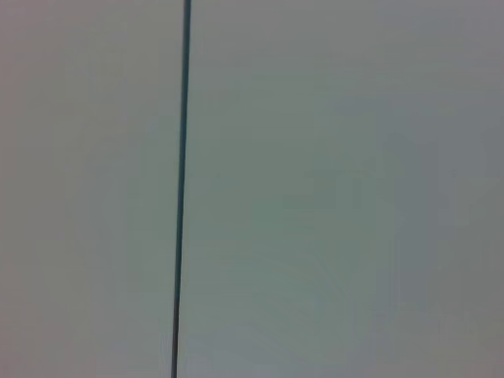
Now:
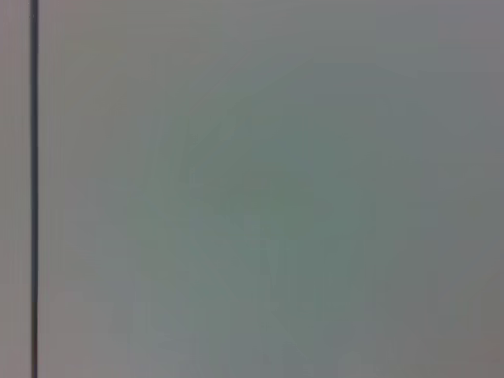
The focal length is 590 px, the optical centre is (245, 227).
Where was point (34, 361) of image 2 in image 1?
[173, 359]
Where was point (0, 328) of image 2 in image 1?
[145, 327]
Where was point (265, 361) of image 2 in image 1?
[389, 367]
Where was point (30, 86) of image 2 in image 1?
[180, 109]
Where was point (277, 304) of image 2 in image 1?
[401, 309]
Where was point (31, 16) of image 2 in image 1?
[184, 47]
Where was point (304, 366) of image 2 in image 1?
[429, 374]
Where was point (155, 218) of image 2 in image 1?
[285, 224]
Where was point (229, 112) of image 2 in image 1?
[356, 124]
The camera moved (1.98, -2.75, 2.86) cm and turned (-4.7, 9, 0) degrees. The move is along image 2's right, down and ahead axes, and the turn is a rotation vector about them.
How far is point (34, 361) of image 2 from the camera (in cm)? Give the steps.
Match in image 1: (173, 359)
Lens distortion: small
Without the rotation = (173, 359) rotated by (4.7, -9, 0) degrees = (78, 312)
Shift in y = 312 - 361 = -49 px
Pixels from centre = 312 - 227 = 85 px
Depth = (focal length × move down - pixels from centre × move ahead) / shift = (590 × (-2.75) - 85 × 2.86) / (-49) = (-1622.5 - 243.1) / (-49) = -1865.6 / (-49) = 38.1 cm
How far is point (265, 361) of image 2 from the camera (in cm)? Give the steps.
Match in image 1: (389, 367)
Lens distortion: small
Without the rotation = (389, 367) rotated by (4.7, -9, 0) degrees = (292, 314)
Shift in y = 314 - 361 = -47 px
Pixels from centre = 314 - 227 = 87 px
Depth = (focal length × move down - pixels from centre × move ahead) / shift = (590 × (-2.75) - 87 × 2.86) / (-47) = (-1622.5 - 248.82) / (-47) = -1871.32 / (-47) = 39.8 cm
